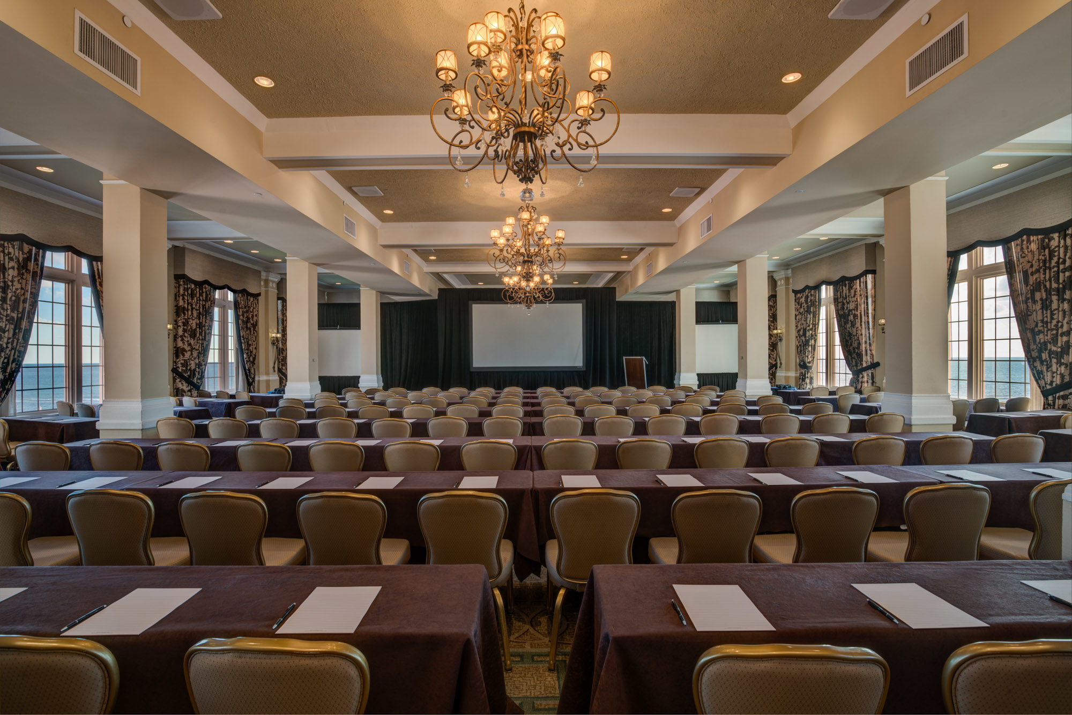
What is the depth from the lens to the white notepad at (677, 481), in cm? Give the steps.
Opposite edges: (656, 476), (703, 484)
Real size parallel to the image plane ≈ 31.1 cm
Size in the image = √((703 − 656)² + (484 − 476)²) = 48 px
Focal length ≈ 500 px
Depth = focal length × real size ÷ size in the image = 500 × 31.1 ÷ 48 = 324.0 cm
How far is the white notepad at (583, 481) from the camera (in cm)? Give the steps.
Opposite edges: (561, 481), (598, 481)
Real size parallel to the image plane ≈ 24.0 cm
Size in the image = 598 − 561 = 37 px
Depth = focal length × real size ÷ size in the image = 500 × 24.0 ÷ 37 = 324.3 cm
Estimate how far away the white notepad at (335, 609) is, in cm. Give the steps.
Opposite edges: (276, 632), (381, 587)
Real size parallel to the image plane ≈ 36.3 cm
Size in the image = √((381 − 276)² + (632 − 587)²) = 114 px
Depth = focal length × real size ÷ size in the image = 500 × 36.3 ÷ 114 = 159.2 cm
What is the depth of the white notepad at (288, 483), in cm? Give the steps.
Opposite edges: (259, 487), (312, 478)
Real size parallel to the image plane ≈ 35.6 cm
Size in the image = √((312 − 259)² + (487 − 478)²) = 54 px
Depth = focal length × real size ÷ size in the image = 500 × 35.6 ÷ 54 = 329.6 cm
